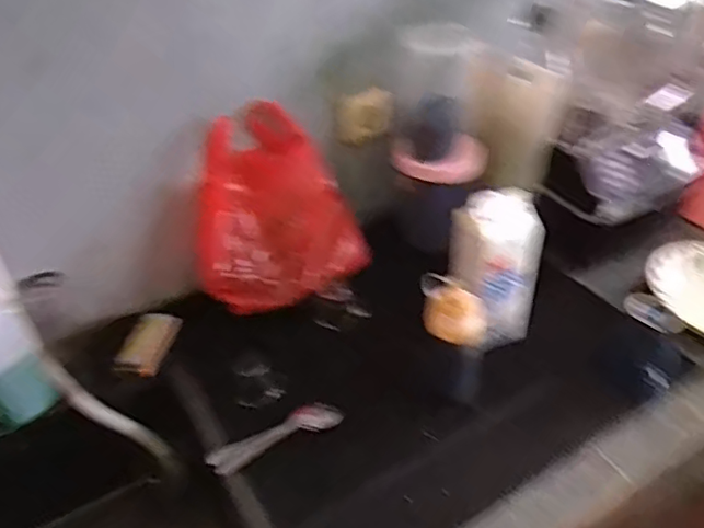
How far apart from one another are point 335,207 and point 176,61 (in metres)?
0.331

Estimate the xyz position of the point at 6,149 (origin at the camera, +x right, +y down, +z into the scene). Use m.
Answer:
(-0.428, -0.142, 0.792)

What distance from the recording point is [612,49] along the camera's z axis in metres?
0.971

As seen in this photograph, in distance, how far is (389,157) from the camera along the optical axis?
3.708ft

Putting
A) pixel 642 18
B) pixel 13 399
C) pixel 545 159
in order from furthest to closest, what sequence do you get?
pixel 545 159, pixel 642 18, pixel 13 399

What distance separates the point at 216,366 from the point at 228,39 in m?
0.487

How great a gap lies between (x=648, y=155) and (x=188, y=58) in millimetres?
722

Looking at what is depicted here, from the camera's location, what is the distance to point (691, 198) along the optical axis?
1.158m

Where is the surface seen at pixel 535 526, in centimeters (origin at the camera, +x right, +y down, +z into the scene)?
(21.3, 30.4, 76.8)

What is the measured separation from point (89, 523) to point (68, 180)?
542 mm

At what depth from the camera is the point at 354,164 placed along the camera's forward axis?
1.118 metres

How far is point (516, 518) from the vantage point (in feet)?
2.532

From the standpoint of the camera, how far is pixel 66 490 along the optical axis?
3.283ft

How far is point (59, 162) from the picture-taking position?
3.035 ft

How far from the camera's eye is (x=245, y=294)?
3.322ft

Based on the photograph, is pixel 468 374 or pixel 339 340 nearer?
pixel 468 374

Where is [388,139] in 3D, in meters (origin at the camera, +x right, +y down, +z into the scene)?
(0.061, -0.212, 1.114)

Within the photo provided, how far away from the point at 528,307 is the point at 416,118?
37.3cm

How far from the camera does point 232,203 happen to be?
0.994 meters

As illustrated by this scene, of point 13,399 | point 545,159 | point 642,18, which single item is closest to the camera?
point 13,399

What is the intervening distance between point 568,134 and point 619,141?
3.41 inches

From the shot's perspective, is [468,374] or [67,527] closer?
[468,374]
